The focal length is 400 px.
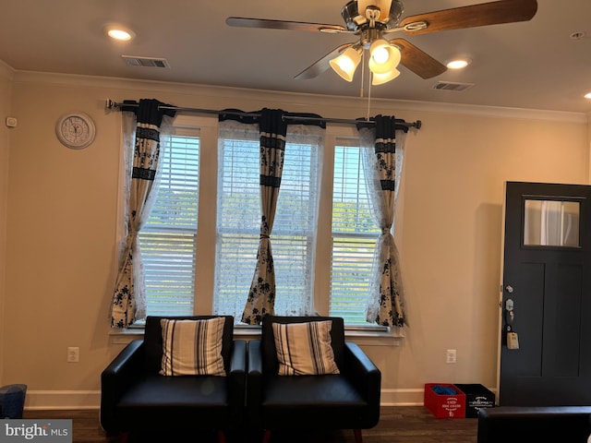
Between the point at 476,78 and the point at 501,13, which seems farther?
the point at 476,78

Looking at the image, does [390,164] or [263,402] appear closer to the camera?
[263,402]

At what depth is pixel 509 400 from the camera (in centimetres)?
328

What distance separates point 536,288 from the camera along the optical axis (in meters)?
3.32

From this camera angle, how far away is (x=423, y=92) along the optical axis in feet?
10.5

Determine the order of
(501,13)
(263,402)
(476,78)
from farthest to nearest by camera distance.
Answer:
(476,78), (263,402), (501,13)

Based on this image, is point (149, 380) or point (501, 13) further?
point (149, 380)

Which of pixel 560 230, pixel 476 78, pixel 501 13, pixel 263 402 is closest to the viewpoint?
pixel 501 13

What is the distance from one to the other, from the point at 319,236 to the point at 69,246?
6.62 feet

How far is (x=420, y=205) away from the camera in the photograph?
11.4ft

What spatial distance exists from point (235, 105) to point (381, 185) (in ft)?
4.53

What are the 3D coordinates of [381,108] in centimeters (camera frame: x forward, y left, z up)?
(343, -75, 98)

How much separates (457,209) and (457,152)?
0.50 meters

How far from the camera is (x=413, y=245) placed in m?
3.46

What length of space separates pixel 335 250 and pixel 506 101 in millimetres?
1899

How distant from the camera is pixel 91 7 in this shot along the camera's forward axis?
207 cm

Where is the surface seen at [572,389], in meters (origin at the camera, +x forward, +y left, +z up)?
(3.34, -2.32, -1.41)

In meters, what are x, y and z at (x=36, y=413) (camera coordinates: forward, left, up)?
(3.03, 1.98, -1.46)

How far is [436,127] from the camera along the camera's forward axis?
348 centimetres

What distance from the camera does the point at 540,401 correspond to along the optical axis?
3314mm

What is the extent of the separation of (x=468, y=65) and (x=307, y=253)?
6.01 ft

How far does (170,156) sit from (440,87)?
221cm

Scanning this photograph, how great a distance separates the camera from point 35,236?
10.2 ft
